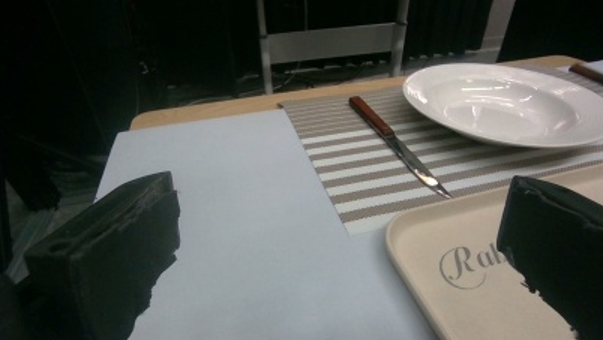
If I'm looking through this camera, how far away is the knife at (398, 147), in centimetres? Roughly is fine. Just the number.
34
If I'm looking through this camera, how far away is the point at (339, 164), in centimetres? Roughly is fine. Just the number.
32
If I'm looking through this camera, how far away is the beige tray at (470, 292), in centimetres? Roughly is fine. Just the number.
20
If I'm looking through this camera, how far away is the plate at (510, 102), in centimetres? Roughly is fine. Just the number.
40
If I'm looking through this camera, how far away is the point at (561, 270), in centimetres? Roughly is fine. Just the number.
7
If I'm looking through this camera, how far away is the point at (36, 45), in centimetres? Roughly is fine. Just the number.
103
